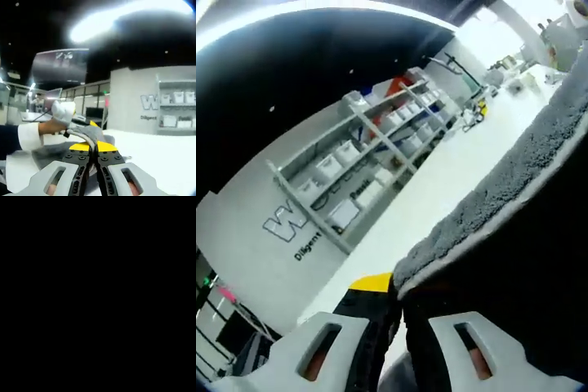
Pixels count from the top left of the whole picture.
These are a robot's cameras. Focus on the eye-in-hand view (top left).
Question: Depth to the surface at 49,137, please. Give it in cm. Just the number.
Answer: 49.2

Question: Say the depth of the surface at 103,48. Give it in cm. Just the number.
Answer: 230.0

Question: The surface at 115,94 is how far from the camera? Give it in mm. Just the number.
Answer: 2959

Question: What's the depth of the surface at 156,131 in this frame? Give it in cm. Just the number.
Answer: 154.8

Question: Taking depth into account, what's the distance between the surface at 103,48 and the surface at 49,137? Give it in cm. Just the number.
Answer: 259.7

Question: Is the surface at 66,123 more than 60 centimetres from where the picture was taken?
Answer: No.

